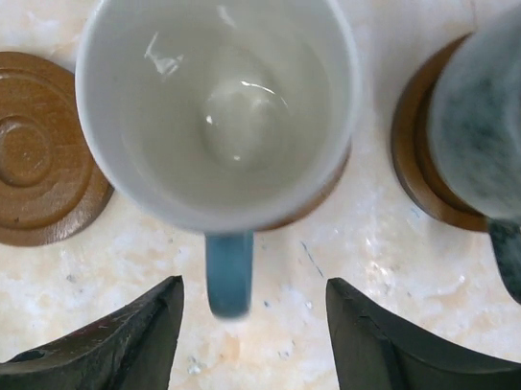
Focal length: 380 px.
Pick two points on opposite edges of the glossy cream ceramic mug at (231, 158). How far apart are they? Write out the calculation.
Actual size ≈ 7.2 cm
Opposite edges: (95, 158), (345, 158)
Size in the image = 345 - 95 = 250 px
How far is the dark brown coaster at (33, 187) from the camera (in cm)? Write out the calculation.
Actual size ≈ 10.6 cm
Opposite edges: (35, 57), (35, 245)
Size in the image = 245 - 57 = 188 px
Depth = focal length * actual size / size in the image = 380 * 10.6 / 188 = 21.4 cm
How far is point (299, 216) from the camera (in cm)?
21.9
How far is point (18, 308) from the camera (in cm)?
23.5
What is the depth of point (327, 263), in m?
0.23
